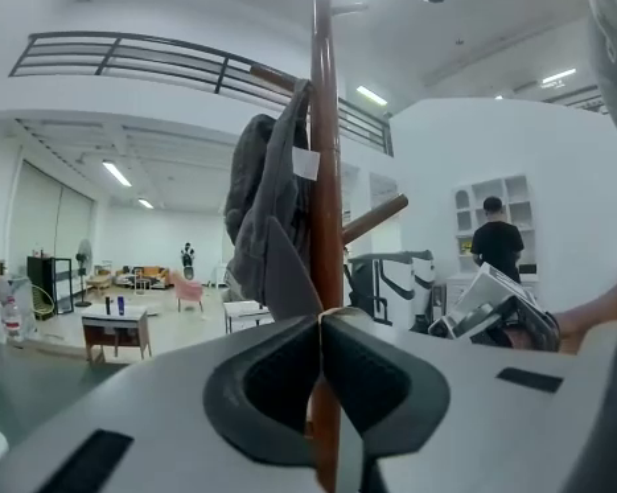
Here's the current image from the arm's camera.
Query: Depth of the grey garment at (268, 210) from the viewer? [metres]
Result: 0.14 metres
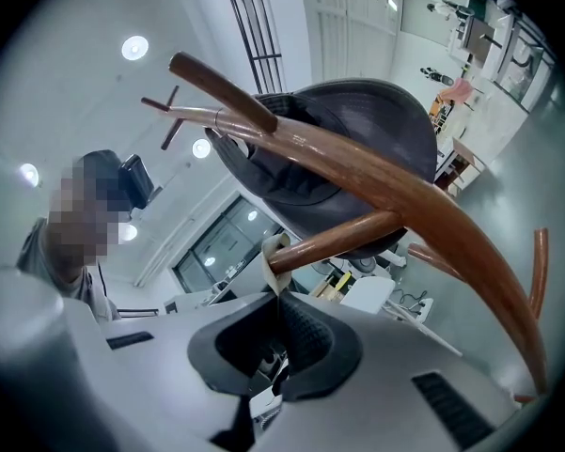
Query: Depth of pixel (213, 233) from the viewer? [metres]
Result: 4.48 metres
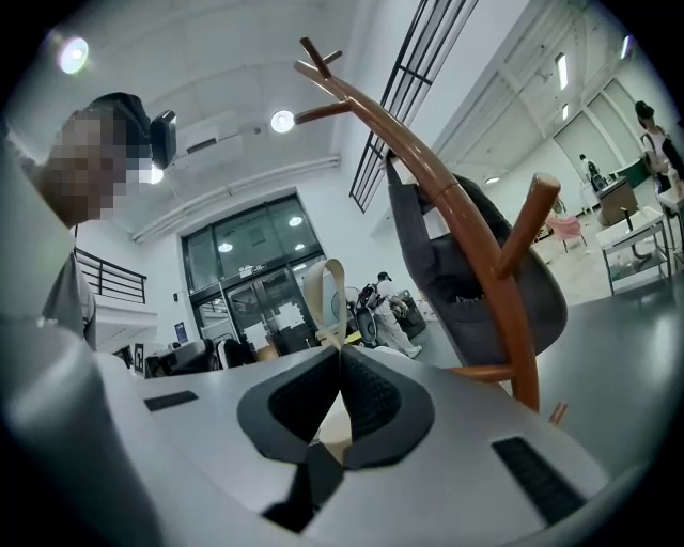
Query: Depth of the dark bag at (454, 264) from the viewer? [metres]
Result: 0.16 metres
